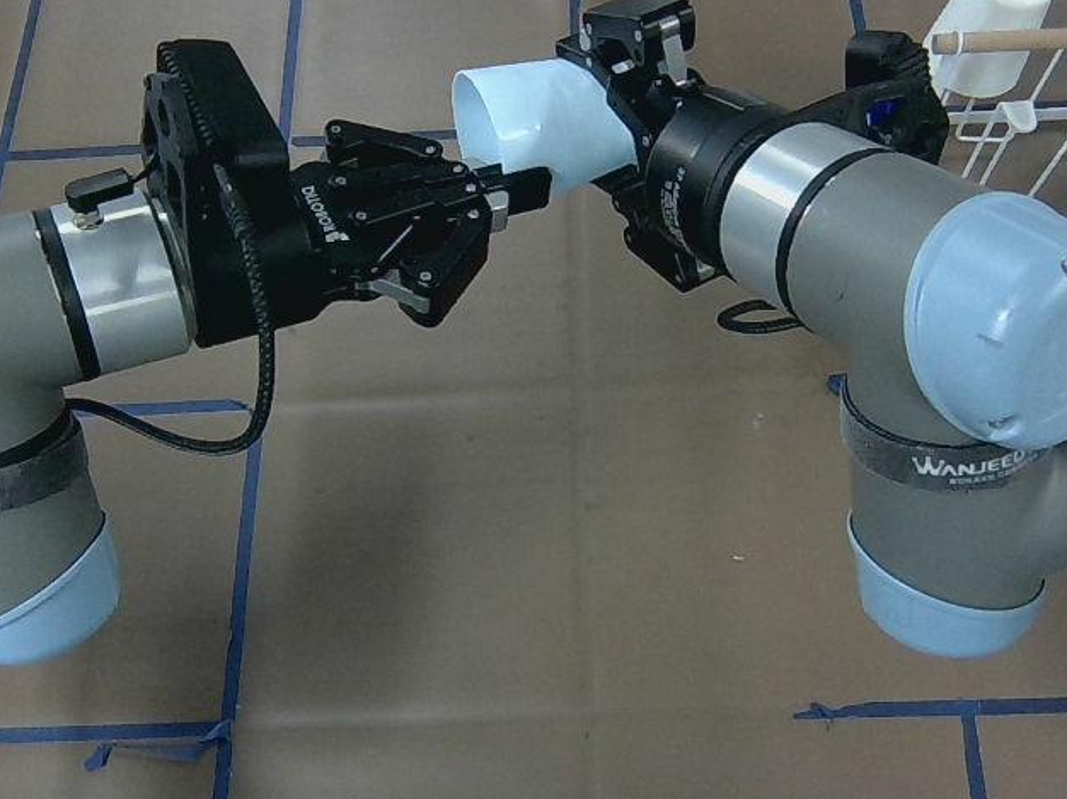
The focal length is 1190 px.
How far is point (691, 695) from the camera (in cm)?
78.9
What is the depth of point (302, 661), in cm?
81.2
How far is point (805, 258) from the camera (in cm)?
43.7
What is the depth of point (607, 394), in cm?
88.1
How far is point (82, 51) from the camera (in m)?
1.047
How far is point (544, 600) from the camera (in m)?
0.827
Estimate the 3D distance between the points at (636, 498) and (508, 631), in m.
0.130
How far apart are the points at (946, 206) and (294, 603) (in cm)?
57.2
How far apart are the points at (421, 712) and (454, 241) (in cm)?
38.1
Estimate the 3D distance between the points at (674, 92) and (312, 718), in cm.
49.0
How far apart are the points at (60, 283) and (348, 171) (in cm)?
14.1
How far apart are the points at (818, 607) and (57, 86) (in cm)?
77.4
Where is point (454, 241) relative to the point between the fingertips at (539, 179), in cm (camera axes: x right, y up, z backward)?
-3.8, -3.8, 5.4
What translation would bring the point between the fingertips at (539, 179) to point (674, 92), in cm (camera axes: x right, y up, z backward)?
6.1, 2.6, 6.6
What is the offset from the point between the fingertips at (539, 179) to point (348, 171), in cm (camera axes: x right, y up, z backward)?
-8.8, -0.4, 4.0
